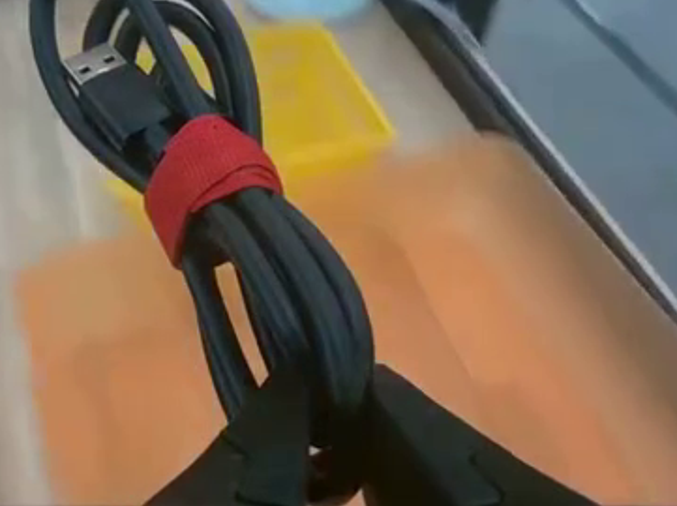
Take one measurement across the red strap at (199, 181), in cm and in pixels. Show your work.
True span: about 2.7 cm
Edges: (148, 218), (257, 141)
Span in the image = sqrt((257 - 148)^2 + (218 - 141)^2) = 133 px
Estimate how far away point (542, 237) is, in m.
0.308
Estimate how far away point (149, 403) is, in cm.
29.5
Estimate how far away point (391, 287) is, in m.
0.340
